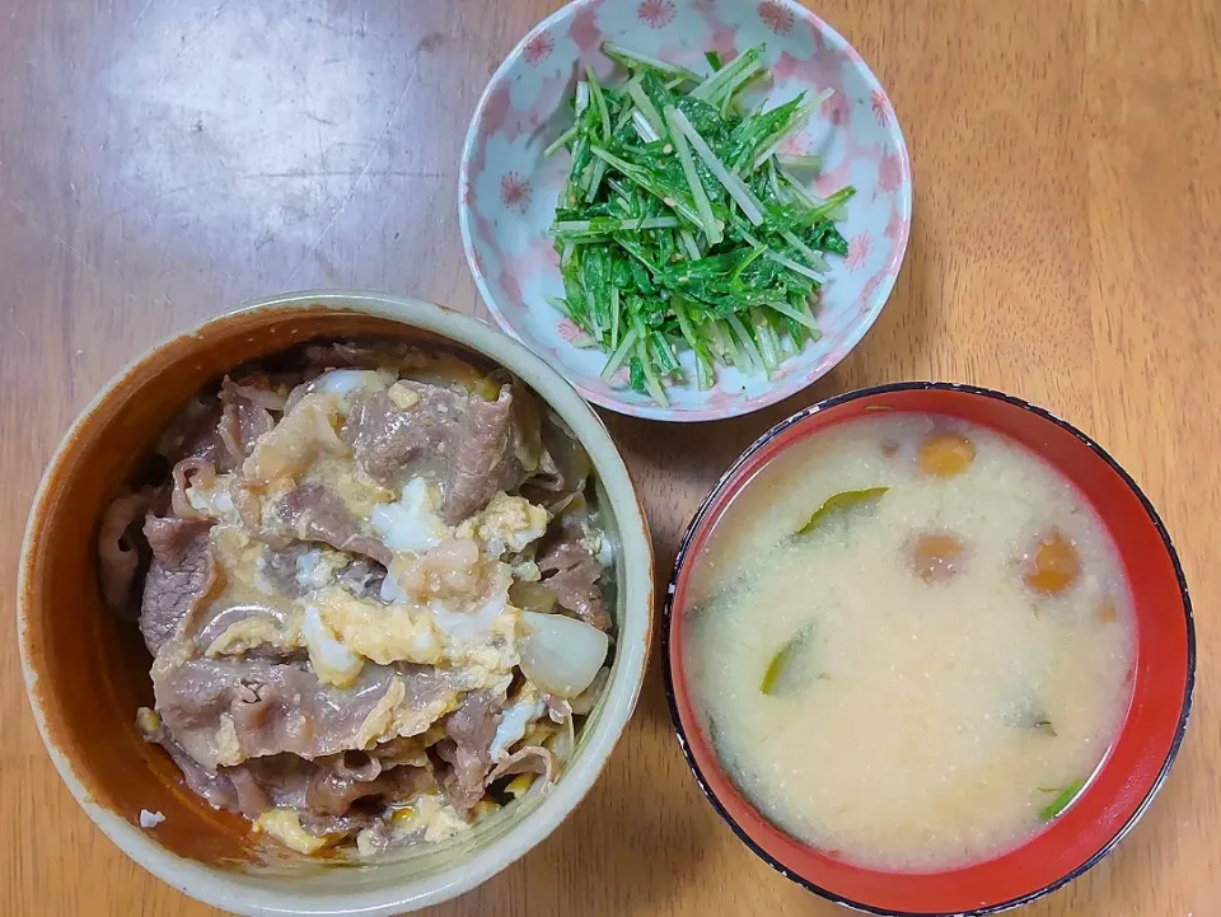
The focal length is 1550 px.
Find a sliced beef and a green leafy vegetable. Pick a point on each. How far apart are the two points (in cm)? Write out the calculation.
Sliced beef: pixel (282, 705), depth: about 32.2 cm
Green leafy vegetable: pixel (688, 223), depth: about 38.6 cm
Difference across the image: about 14.0 cm
Depth difference = 38.6 - 32.2 = 6.4 cm
Distance = sqrt(difference across the image^2 + depth difference^2) = sqrt(14.0^2 + 6.4^2) = 15.4 cm
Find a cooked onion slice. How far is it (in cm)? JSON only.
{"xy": [561, 653], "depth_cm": 32.3}
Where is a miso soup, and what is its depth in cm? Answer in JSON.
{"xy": [910, 641], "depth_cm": 36.8}
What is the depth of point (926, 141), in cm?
39.6
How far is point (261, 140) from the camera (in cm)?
39.8
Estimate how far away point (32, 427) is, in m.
0.39
